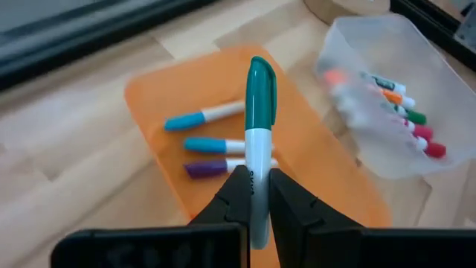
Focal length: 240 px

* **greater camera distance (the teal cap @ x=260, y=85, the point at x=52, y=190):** the point at x=52, y=190
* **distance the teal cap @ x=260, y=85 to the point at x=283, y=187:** 47 mm
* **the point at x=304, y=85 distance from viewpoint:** 277 mm
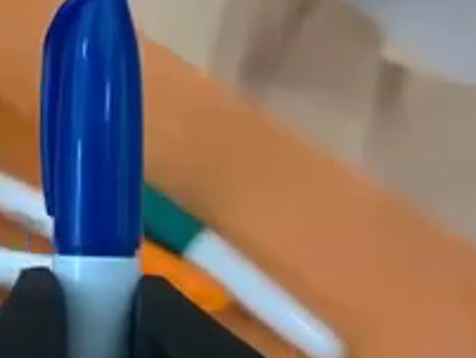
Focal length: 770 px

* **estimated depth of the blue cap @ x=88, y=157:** 96 mm
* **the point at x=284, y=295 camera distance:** 227 mm
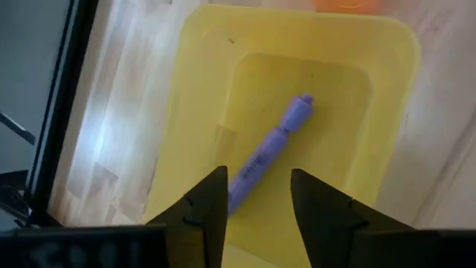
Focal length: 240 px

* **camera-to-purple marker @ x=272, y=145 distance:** 174 mm
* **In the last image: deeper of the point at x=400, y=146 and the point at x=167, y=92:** the point at x=167, y=92
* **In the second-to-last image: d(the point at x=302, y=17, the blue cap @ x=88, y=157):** 186 mm
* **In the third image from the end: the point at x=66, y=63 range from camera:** 224 mm
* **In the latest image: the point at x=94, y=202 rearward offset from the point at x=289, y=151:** 83 mm
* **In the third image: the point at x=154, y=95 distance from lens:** 229 mm
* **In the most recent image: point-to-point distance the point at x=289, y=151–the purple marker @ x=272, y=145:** 17 mm
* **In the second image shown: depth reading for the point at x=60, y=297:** 92 mm
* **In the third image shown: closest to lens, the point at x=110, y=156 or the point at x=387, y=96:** the point at x=387, y=96
